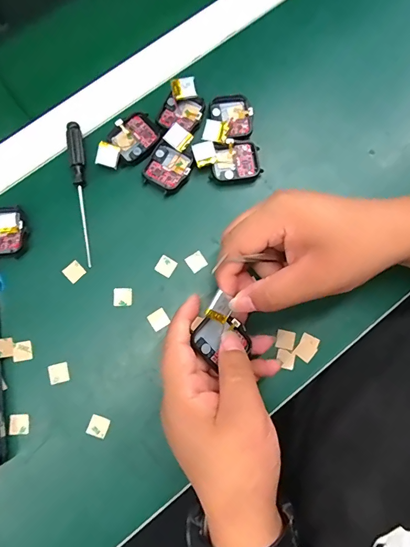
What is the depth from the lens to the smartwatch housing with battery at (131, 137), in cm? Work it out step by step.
Opposite edges: (146, 114), (106, 167)
Physical size across the view: about 6.1 cm
Size in pixels = sqrt((146 - 106)^2 + (167 - 114)^2) = 66 px
Focal length: about 380 px
Depth = focal length * physical size / size in pixels = 380 * 6.1 / 66 = 35.1 cm
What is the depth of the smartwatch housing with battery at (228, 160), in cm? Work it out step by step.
Opposite edges: (196, 164), (259, 161)
Physical size across the view: about 5.7 cm
Size in pixels = sqrt((259 - 196)^2 + (164 - 161)^2) = 63 px
Depth = focal length * physical size / size in pixels = 380 * 5.7 / 63 = 34.4 cm
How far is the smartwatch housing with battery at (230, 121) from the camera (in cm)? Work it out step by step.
Opposite edges: (206, 120), (253, 120)
Physical size across the view: about 4.3 cm
Size in pixels = 253 - 206 = 47 px
Depth = focal length * physical size / size in pixels = 380 * 4.3 / 47 = 34.8 cm
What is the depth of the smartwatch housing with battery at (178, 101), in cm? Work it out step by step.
Opposite edges: (185, 77), (164, 133)
Physical size across the view: about 5.5 cm
Size in pixels = sqrt((185 - 164)^2 + (133 - 77)^2) = 60 px
Depth = focal length * physical size / size in pixels = 380 * 5.5 / 60 = 34.8 cm
